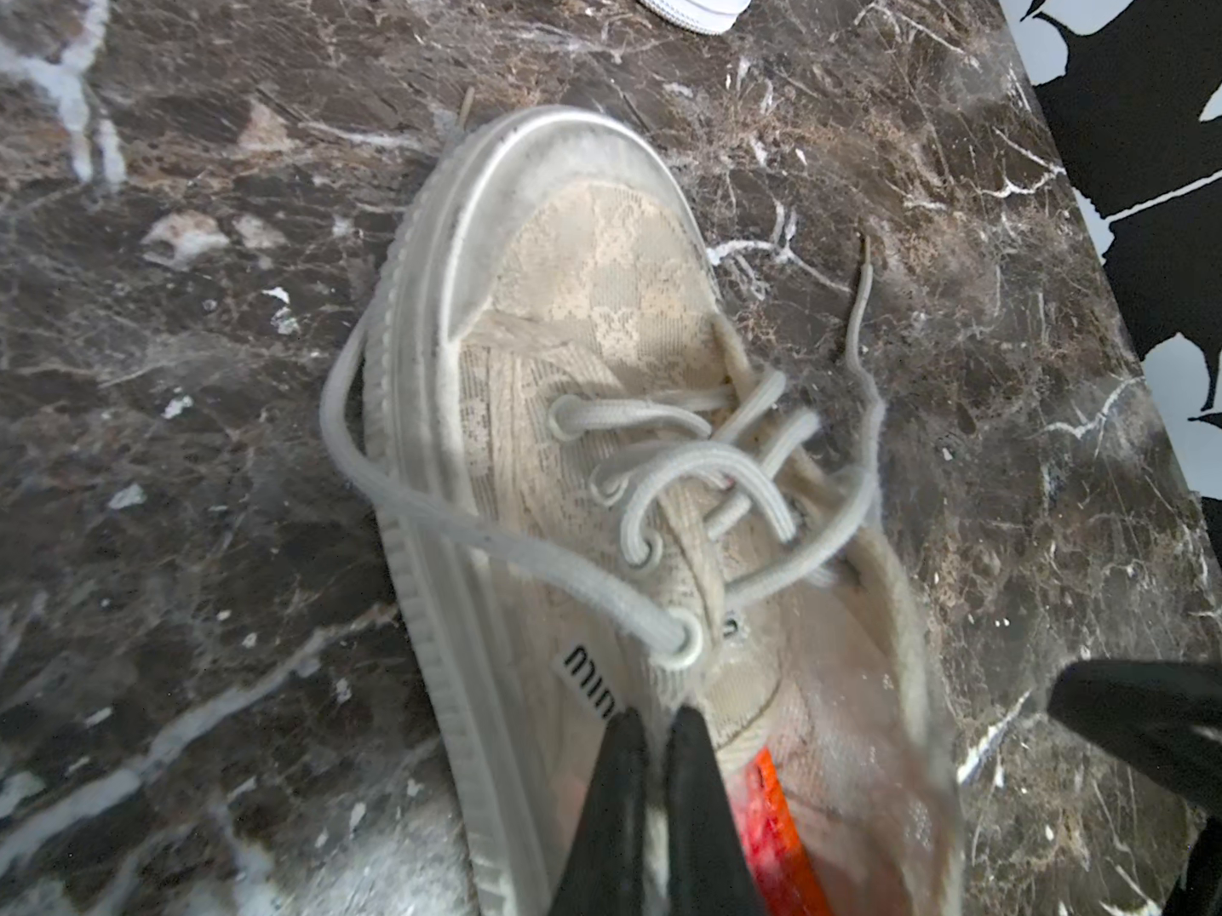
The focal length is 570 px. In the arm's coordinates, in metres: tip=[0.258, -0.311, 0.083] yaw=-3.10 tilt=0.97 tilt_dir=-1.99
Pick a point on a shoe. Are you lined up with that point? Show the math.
Shoe: at (630, 552)
Going straight down, the gripper lands at: (594, 726)
Offset right in the image ≈ -0.006 m, ignoring height (the point only appears right of the landing spot because of the viewpoint)
Offset up in the image ≈ 0.026 m
Image right, in the arm's axes = (cos(yaw), sin(yaw)) = (cos(-3.10), sin(-3.10)) = (-0.999, -0.042)
Image up, in the arm's axes = (-sin(yaw), cos(yaw)) = (0.042, -0.999)
Move = offset right * image right + offset up * image up = -0.006 * (-0.999, -0.042) + 0.026 * (0.042, -0.999) = (0.007, -0.026) m
Target = tip + move = (0.258, -0.311) + (0.007, -0.026) = (0.265, -0.337) m
Distance to move = sqrt(0.007^2 + (-0.026)^2) = 0.027 m
Lined up (within 0.02 m)? 0.027 >= 0.02, so no
